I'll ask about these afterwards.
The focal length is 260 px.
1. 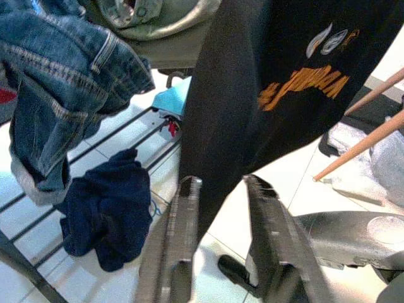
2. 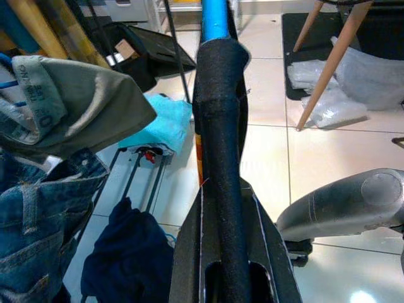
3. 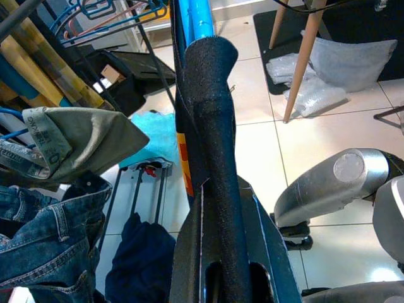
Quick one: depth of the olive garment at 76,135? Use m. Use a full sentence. By my estimate, the olive garment at 76,135 is 0.421m from the camera.
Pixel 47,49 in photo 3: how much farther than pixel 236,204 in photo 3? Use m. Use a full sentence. The offset in depth of pixel 47,49 in photo 3 relative to pixel 236,204 in photo 3 is 0.537m.
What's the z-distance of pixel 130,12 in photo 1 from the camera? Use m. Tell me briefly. Pixel 130,12 in photo 1 sits 0.424m from the camera.
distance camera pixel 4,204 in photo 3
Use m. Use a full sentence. Looking through the camera, pixel 4,204 in photo 3 is about 0.356m away.
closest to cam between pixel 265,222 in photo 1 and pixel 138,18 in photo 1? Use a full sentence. Of pixel 265,222 in photo 1 and pixel 138,18 in photo 1, the camera is closer to pixel 265,222 in photo 1.
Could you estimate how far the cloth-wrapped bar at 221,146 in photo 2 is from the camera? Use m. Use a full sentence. From where the picture was taken, the cloth-wrapped bar at 221,146 in photo 2 is about 0.070m away.
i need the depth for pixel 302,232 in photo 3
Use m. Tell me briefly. From the lens, pixel 302,232 in photo 3 is about 0.702m away.
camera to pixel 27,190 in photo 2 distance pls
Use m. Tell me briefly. The camera is separated from pixel 27,190 in photo 2 by 0.266m.
